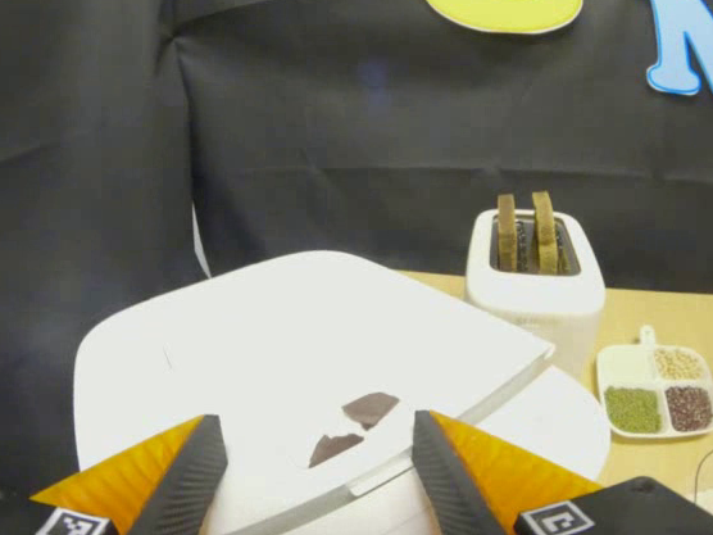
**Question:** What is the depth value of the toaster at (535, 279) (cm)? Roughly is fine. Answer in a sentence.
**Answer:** The distance from the camera to the toaster at (535, 279) is 38 centimeters.

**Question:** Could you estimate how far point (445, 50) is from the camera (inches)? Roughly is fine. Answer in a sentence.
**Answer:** Along the camera's viewing axis, point (445, 50) is 24 inches out.

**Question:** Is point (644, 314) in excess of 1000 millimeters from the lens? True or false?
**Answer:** false

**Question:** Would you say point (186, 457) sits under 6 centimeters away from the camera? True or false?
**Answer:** false

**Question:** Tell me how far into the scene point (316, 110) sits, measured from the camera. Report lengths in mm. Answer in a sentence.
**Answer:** The distance from the camera to point (316, 110) is 729 millimeters.

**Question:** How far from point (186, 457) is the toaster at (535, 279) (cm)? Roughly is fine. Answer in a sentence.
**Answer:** The distance of the toaster at (535, 279) from point (186, 457) is about 36 centimeters.

